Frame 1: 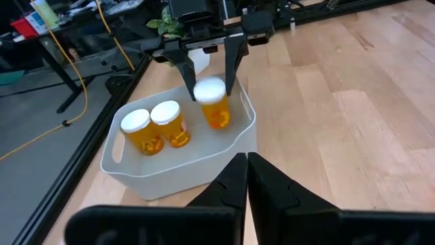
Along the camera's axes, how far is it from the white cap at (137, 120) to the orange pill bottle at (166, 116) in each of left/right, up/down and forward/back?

right 4.7 cm, up 0.6 cm, back 0.5 cm

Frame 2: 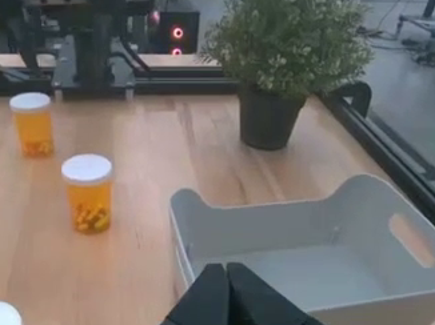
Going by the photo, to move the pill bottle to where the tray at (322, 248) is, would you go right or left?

right

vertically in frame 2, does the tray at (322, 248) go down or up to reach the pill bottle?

up

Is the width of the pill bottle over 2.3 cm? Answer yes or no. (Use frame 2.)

yes

